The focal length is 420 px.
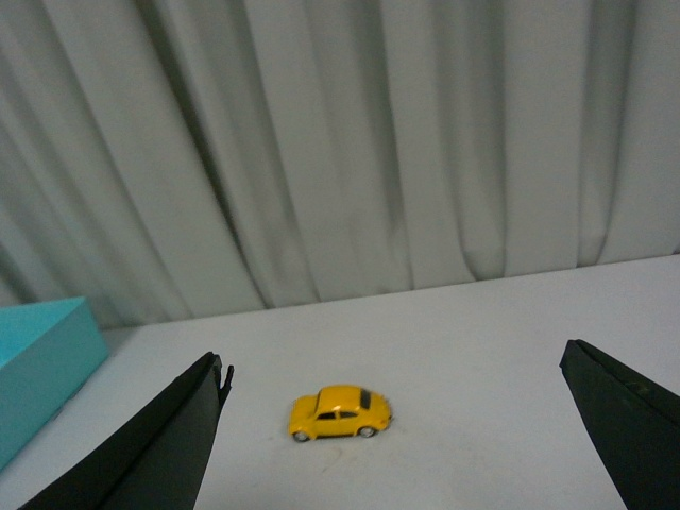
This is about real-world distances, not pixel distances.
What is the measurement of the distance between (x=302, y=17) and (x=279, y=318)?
406mm

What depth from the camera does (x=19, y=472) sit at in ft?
1.594

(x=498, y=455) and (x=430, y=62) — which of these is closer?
(x=498, y=455)

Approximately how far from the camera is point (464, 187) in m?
0.532

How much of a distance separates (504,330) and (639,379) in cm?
46.1

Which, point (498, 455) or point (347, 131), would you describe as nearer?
point (498, 455)

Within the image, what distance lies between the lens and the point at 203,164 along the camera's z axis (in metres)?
0.567

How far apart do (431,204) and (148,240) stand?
41.8 centimetres

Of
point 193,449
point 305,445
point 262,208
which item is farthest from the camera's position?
point 262,208

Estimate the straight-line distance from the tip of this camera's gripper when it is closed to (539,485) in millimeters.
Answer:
326

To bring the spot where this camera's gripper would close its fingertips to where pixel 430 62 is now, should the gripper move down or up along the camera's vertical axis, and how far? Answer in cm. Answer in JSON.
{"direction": "up", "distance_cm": 22.9}

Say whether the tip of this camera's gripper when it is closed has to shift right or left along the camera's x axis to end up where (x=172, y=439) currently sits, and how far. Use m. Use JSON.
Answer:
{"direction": "left", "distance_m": 0.040}

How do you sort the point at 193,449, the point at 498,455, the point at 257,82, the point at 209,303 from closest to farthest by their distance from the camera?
the point at 193,449 < the point at 498,455 < the point at 257,82 < the point at 209,303

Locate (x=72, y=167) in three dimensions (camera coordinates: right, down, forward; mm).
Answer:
(-363, -126, 569)

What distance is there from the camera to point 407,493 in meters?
0.359

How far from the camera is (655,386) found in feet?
0.253

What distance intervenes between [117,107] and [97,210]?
171mm

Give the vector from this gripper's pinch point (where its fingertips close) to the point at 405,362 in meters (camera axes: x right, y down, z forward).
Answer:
(0.069, 0.100, 0.404)

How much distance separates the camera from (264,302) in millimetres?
681

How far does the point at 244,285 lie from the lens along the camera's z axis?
657 mm

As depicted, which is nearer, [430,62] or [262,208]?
[430,62]

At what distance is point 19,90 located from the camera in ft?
1.711

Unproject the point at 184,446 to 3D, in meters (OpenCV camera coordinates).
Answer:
(-0.031, 0.037, 0.083)

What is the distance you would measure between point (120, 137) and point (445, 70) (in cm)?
40.0

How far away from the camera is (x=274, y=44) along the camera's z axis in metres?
0.450

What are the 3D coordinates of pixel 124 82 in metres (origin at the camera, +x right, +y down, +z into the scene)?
(-0.252, -0.208, 0.490)

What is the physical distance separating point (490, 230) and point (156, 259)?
49.3 cm
